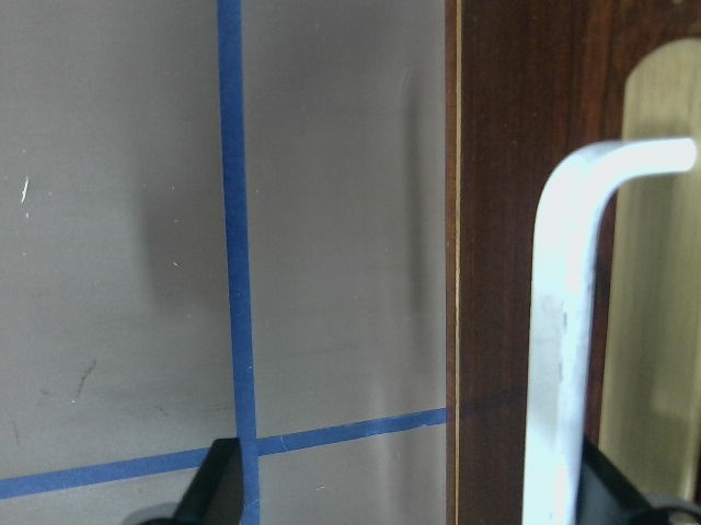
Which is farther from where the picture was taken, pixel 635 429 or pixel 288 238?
pixel 288 238

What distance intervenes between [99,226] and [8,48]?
7.5cm

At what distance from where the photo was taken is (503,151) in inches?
8.88

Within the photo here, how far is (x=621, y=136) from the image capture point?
0.166m

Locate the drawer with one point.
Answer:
(493, 275)

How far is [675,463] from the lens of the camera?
14.1cm

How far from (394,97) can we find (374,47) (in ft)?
0.082

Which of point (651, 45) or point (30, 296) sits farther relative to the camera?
point (30, 296)

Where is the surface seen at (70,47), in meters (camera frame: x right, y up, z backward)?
(-0.113, 0.087, -0.202)

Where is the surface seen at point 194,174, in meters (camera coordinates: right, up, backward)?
(-0.071, 0.040, -0.226)

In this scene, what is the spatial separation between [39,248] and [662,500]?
242mm

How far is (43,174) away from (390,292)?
16.8 centimetres

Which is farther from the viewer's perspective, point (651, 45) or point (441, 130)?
point (441, 130)

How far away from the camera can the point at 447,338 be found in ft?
0.943

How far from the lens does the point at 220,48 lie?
0.719 ft

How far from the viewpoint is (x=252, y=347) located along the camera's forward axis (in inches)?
9.91

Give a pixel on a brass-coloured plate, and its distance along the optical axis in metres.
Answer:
(657,275), 0.141 metres

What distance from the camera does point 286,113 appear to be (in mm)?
234

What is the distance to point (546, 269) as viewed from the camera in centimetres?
13.2
